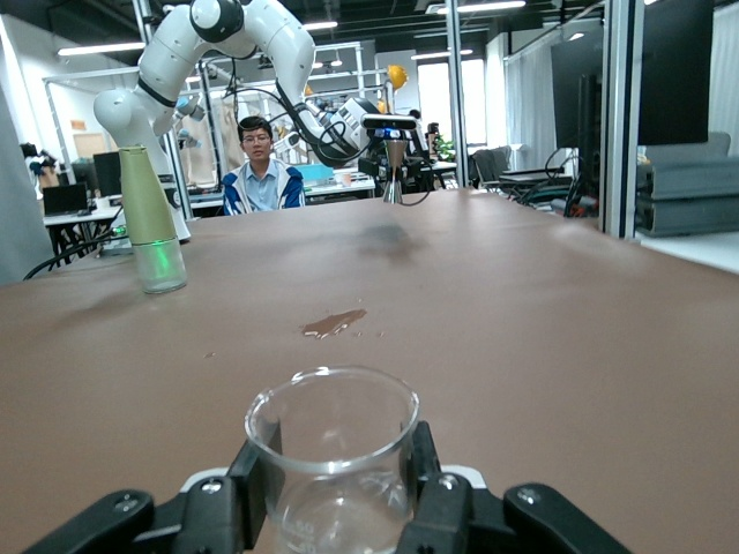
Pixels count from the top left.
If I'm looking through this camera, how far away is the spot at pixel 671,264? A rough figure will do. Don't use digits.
twenty-three inches
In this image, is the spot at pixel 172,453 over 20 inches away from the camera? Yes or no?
no
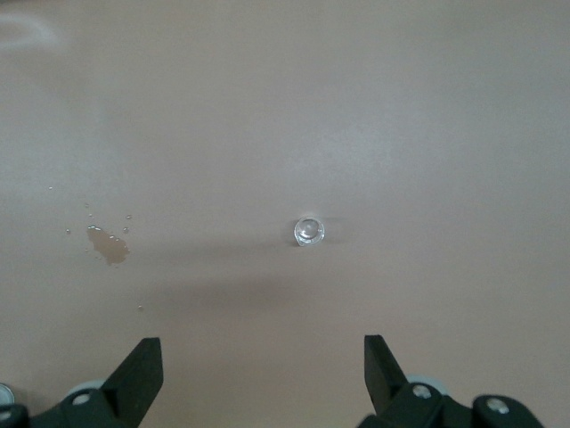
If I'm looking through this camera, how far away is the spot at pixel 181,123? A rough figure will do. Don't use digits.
twenty-five inches
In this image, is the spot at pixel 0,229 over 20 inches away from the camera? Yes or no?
yes
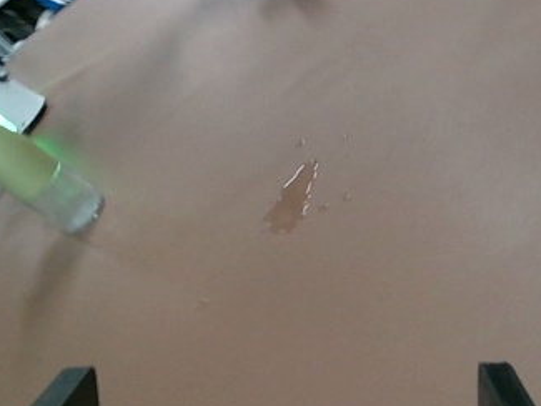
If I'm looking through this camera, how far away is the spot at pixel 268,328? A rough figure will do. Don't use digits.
twenty-three inches
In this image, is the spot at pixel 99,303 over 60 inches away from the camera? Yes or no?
no
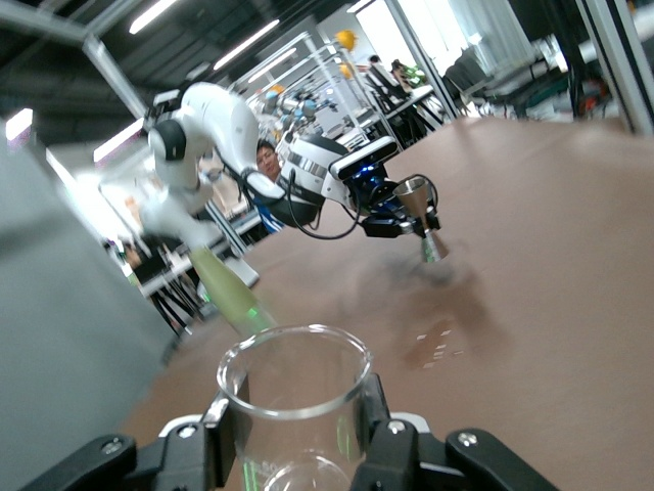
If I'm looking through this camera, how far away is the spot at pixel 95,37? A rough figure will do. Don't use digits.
sixty-five inches
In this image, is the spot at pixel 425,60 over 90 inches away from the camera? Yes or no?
no
